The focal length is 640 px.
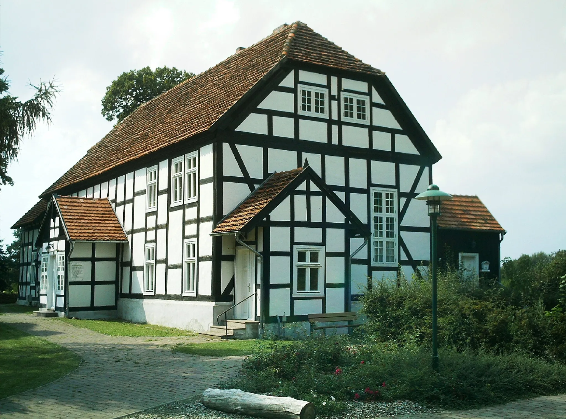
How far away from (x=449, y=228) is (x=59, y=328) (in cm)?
1435

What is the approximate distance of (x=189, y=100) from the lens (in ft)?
81.6

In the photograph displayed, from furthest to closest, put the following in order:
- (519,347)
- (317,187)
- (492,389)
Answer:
(317,187) > (519,347) > (492,389)

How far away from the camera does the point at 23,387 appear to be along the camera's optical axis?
10625 mm

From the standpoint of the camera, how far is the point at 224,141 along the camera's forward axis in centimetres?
1966

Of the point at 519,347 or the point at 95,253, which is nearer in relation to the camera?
the point at 519,347

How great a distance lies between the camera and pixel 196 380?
11266mm

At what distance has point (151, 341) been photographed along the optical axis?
56.4ft

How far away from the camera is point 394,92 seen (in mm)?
23125

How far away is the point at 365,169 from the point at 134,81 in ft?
76.9

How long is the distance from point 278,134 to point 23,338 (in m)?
9.66

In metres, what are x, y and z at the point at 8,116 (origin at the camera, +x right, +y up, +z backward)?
(-6.93, 2.35, -16.22)

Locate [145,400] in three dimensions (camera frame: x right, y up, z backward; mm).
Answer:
(-2083, -2882, -9695)

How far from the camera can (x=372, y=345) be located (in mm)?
12430

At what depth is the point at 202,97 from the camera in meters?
23.5

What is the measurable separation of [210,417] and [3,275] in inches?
862

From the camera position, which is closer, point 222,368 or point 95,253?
point 222,368

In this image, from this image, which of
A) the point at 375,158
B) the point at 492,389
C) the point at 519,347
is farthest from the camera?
the point at 375,158

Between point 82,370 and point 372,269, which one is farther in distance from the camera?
point 372,269

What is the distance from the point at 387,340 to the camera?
14.3 meters

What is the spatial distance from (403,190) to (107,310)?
495 inches

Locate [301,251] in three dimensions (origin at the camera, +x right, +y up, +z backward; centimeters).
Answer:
(55, -121, -1875)

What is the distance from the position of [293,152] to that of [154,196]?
19.5 ft
